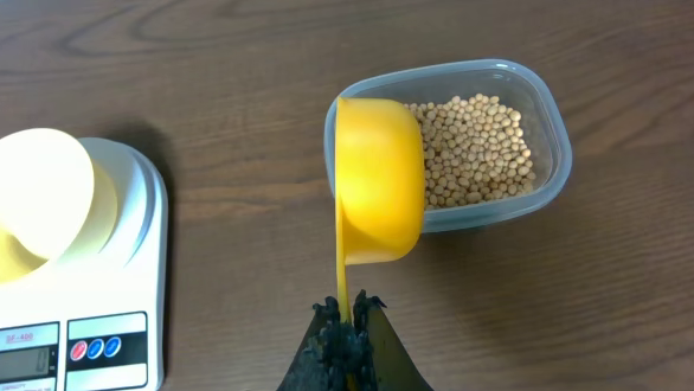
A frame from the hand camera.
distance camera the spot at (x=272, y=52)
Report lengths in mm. Around 399 mm.
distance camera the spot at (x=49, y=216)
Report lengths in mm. Around 302 mm.
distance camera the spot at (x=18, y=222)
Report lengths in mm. Around 299 mm.
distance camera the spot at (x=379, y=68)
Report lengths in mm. Around 379 mm.
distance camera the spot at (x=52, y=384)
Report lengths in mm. Around 282 mm.
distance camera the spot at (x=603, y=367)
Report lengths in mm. Around 267 mm.
